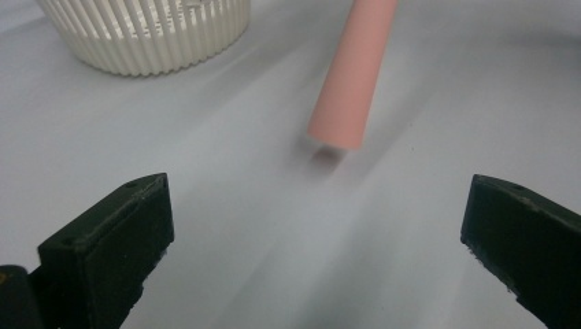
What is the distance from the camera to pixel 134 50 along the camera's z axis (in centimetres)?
19.4

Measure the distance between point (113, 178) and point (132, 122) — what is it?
0.044 meters

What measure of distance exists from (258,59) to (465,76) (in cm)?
16.9

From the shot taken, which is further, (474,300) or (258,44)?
(258,44)

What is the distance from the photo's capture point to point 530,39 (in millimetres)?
279

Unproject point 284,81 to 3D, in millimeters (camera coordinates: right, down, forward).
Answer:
(-5, -63, 224)

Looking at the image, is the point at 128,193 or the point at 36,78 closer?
the point at 128,193

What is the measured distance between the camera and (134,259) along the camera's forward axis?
0.227ft

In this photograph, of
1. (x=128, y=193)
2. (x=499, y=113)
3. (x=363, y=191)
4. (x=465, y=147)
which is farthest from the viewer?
(x=499, y=113)

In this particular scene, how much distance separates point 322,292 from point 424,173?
3.74 inches

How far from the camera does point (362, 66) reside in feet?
0.513

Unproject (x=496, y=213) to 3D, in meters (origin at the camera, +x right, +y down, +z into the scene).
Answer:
(0.055, 0.013, 0.078)

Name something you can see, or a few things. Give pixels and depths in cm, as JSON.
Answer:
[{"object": "basket", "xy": [143, 33], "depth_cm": 18.6}, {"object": "handle", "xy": [350, 76], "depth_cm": 15.7}]

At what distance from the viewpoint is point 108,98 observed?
0.204 metres

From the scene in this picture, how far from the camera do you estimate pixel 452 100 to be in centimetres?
22.1

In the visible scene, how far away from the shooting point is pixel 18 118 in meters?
0.188

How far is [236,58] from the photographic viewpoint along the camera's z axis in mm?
239

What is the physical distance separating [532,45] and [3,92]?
43.0 cm
